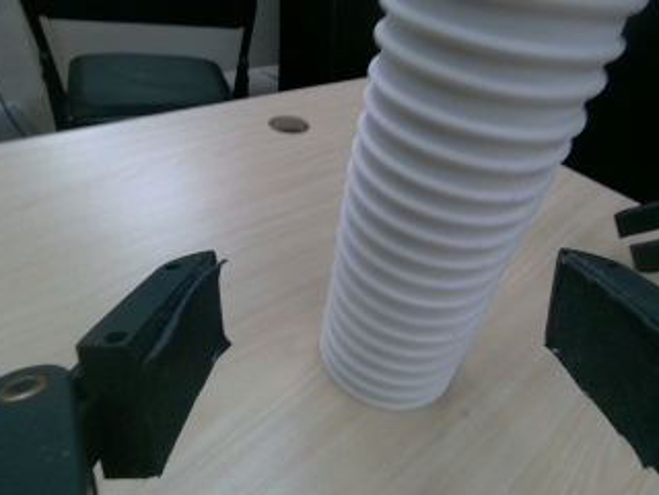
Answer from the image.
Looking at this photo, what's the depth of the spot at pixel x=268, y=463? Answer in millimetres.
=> 233 millimetres
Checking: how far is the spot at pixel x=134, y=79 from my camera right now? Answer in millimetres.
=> 1147 millimetres
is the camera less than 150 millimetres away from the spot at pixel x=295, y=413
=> No
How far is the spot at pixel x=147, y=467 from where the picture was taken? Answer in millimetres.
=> 71 millimetres
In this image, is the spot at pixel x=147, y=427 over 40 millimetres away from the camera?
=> Yes
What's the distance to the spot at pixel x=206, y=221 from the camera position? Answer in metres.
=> 0.377 metres
